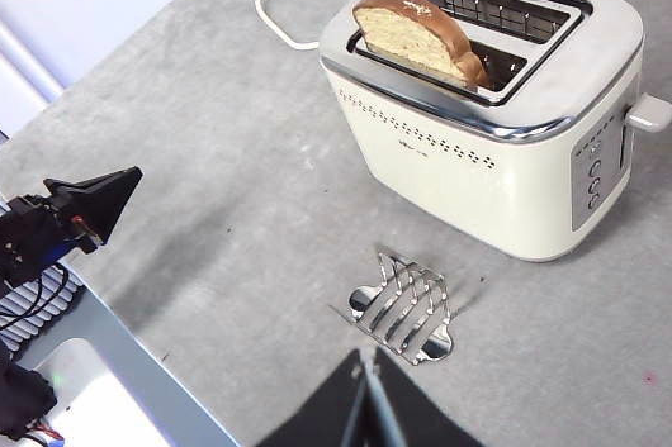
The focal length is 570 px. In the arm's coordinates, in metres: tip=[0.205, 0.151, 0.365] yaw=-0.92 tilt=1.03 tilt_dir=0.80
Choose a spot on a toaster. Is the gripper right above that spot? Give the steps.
Toaster: pixel (484, 166)
Where the gripper would land: below the image
Gap right in the image ≈ 0.041 m
Gap up in the image ≈ 0.252 m
Image right, in the arm's axes = (cos(yaw), sin(yaw)) = (cos(-0.92), sin(-0.92)) = (0.606, -0.796)
Image up, in the arm's axes = (-sin(yaw), cos(yaw)) = (0.796, 0.606)
Move = gap right × image right + gap up × image up = 0.041 × (0.606, -0.796) + 0.252 × (0.796, 0.606) = (0.225, 0.120) m
New position = tip + move = (0.205, 0.151) + (0.225, 0.120) = (0.430, 0.271) m
Length of the move = √(0.225² + 0.120²) = 0.255 m
Lined up (within 0.02 m)? 0.255 ≥ 0.02, so no
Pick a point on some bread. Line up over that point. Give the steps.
Bread: pixel (410, 33)
Where the gripper would land: below the image
Gap right in the image ≈ 0.001 m
Gap up in the image ≈ 0.321 m
Image right, in the arm's axes = (cos(yaw), sin(yaw)) = (cos(-0.92), sin(-0.92)) = (0.606, -0.796)
Image up, in the arm's axes = (-sin(yaw), cos(yaw)) = (0.796, 0.606)
Move = gap right × image right + gap up × image up = 0.001 × (0.606, -0.796) + 0.321 × (0.796, 0.606) = (0.256, 0.194) m
New position = tip + move = (0.205, 0.151) + (0.256, 0.194) = (0.461, 0.345) m
Length of the move = √(0.256² + 0.194²) = 0.321 m
Lined up already (within 0.02 m)? 0.321 ≥ 0.02, so no
